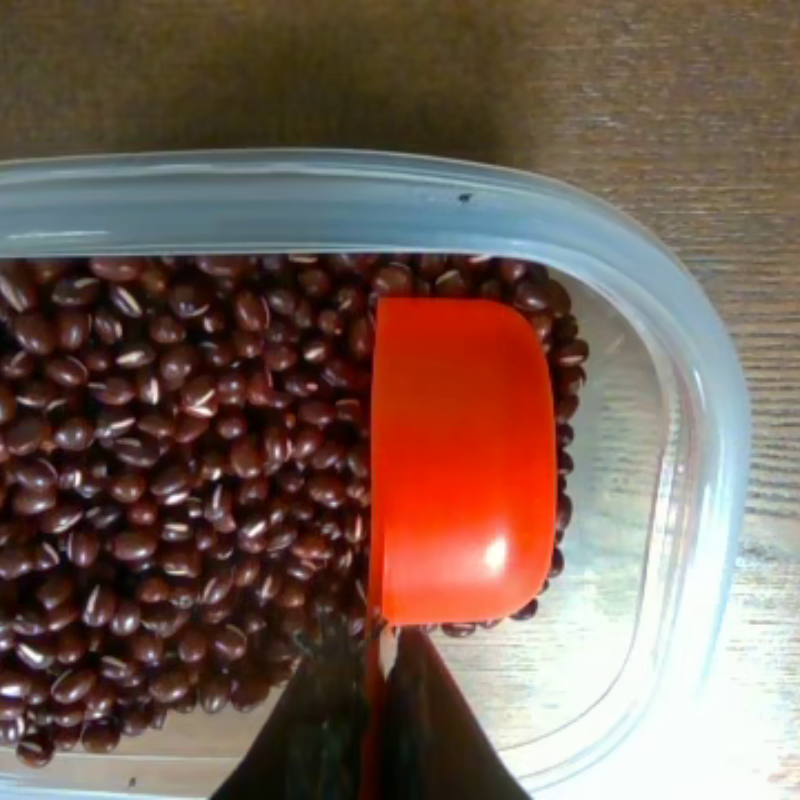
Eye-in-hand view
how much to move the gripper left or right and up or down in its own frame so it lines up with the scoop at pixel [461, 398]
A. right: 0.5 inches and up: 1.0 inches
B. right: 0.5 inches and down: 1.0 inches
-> A
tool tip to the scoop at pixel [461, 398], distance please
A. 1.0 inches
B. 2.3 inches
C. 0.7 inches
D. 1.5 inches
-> D
